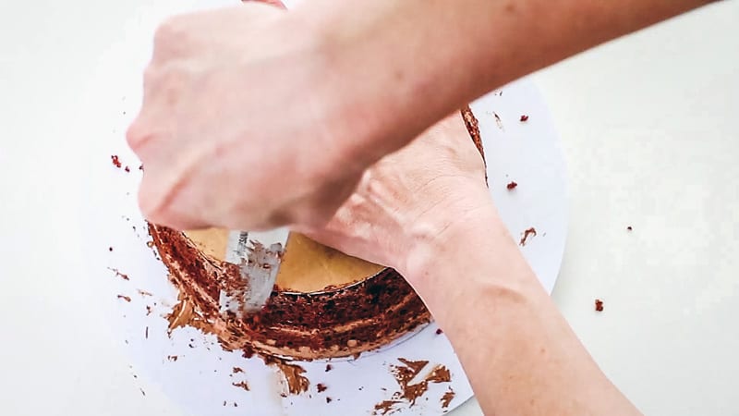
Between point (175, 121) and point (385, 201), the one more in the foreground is point (175, 121).
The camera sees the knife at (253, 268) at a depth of 23.6 inches.
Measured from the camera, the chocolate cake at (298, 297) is 24.4 inches away.
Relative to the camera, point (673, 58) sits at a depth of 29.1 inches.
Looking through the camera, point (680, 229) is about 28.4 inches away.
